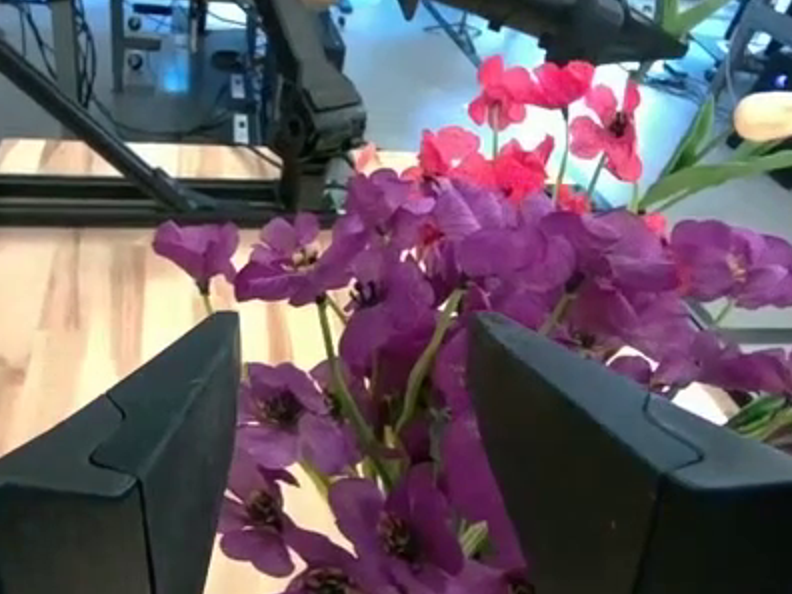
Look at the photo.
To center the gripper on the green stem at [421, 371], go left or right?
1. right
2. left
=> 1
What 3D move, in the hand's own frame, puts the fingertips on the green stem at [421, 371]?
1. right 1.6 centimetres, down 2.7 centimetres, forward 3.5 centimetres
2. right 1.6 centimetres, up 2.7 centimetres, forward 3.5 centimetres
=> 1
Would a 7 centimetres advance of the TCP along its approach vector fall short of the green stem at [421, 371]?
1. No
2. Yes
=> 1
